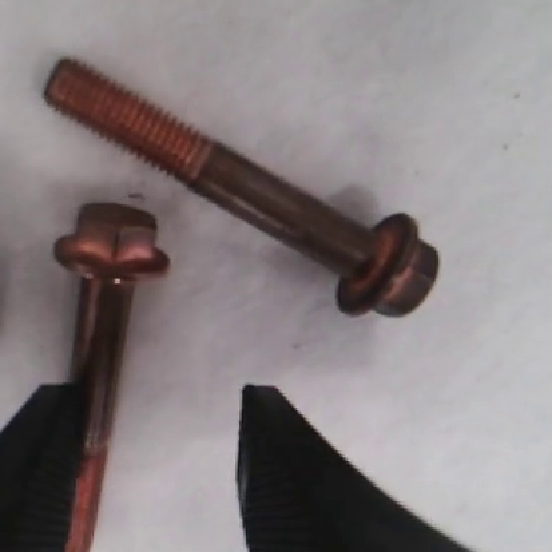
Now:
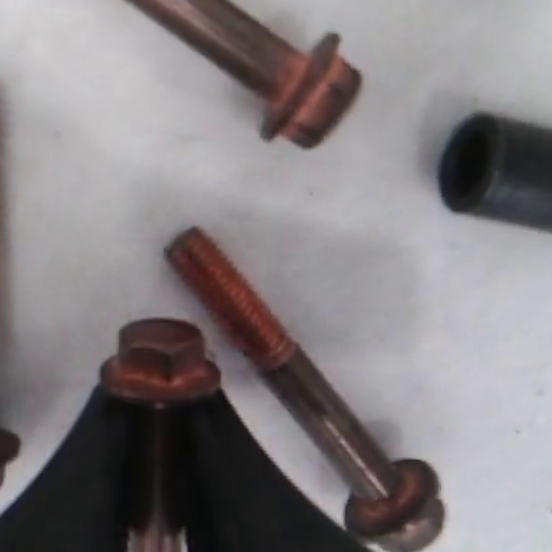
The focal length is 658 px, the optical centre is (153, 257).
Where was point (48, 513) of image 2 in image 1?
on the gripper
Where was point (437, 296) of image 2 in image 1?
[363, 30]
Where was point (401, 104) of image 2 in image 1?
out of view
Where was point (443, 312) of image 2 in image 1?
[375, 46]
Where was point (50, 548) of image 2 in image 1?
on the gripper
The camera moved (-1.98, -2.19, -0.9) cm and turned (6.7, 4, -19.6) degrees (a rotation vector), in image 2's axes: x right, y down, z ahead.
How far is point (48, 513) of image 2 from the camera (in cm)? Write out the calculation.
In image 1: it moves with the camera, so can't triangulate
Depth by eye ≈ 7.6 cm
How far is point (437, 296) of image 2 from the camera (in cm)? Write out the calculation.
In image 1: (363, 30)
Lens distortion: small
Corrected for the turn = (363, 30) rotated by (-6.7, -4, 19.6) degrees = (357, 187)
Shift in y = 187 − 296 = -109 px
Pixels from centre = 187 − 257 = -70 px
Depth = (focal length × move down − pixels from centre × move ahead) ÷ shift = (658 × (-2.19) − (-70) × (-0.9)) ÷ (-109) = (-1441.02 − 63) ÷ (-109) = -1504.02 ÷ (-109) = 13.8 cm
